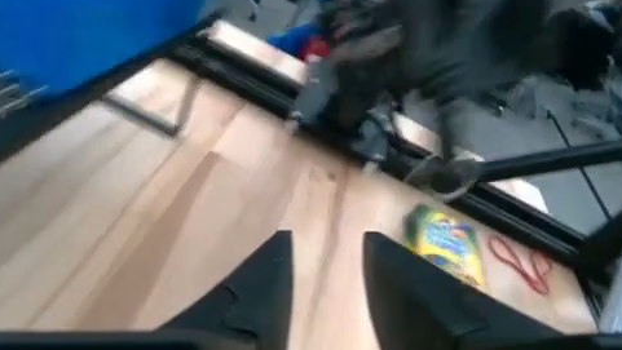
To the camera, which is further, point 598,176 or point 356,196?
point 598,176

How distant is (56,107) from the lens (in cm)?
17.4

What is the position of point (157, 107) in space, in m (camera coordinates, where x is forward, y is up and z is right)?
(0.425, 0.069, -0.159)

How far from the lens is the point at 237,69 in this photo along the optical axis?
0.525m

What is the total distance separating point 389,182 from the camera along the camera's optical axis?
20.17 inches

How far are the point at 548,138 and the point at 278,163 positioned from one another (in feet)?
12.501

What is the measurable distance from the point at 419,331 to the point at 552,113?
4.354 metres

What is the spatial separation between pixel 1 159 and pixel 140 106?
27.3 cm

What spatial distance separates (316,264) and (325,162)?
15.3 centimetres

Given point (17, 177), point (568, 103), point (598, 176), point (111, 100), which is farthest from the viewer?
point (568, 103)

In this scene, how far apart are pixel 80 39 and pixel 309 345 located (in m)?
0.245

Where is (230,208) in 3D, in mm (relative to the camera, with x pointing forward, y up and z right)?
(368, -30, -71)

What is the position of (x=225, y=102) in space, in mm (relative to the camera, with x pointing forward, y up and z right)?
(488, 85, -101)

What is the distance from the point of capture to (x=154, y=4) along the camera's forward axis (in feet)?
0.656

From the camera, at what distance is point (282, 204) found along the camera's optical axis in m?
0.402

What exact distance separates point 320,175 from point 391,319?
37.9 cm

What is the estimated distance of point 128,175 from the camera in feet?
1.131

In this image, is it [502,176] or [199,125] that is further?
[502,176]

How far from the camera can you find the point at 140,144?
0.377 m

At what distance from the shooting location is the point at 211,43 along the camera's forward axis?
53.6 centimetres

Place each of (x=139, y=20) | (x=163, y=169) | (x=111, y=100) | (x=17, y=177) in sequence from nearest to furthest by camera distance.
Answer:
1. (x=139, y=20)
2. (x=17, y=177)
3. (x=163, y=169)
4. (x=111, y=100)

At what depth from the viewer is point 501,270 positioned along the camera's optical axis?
18.86 inches

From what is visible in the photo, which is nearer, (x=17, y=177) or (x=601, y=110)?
(x=17, y=177)
